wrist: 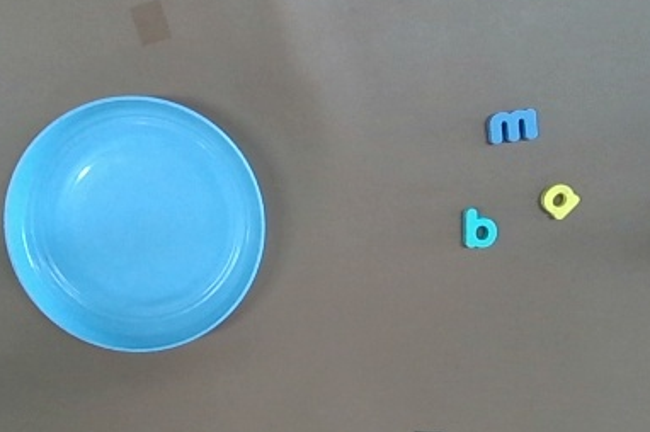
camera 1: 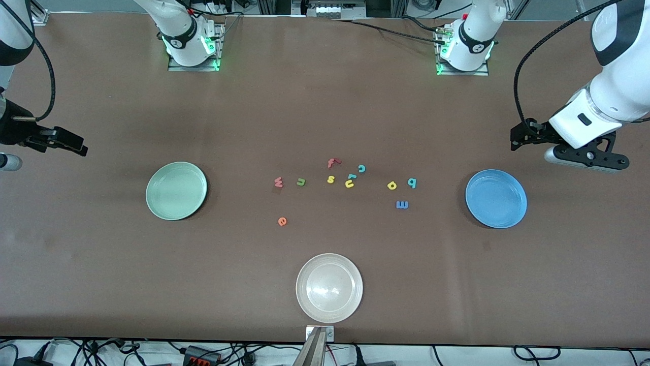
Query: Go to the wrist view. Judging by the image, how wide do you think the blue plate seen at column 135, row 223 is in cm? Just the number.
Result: 19.8
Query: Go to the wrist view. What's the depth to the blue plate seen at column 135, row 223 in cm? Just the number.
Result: 51.9
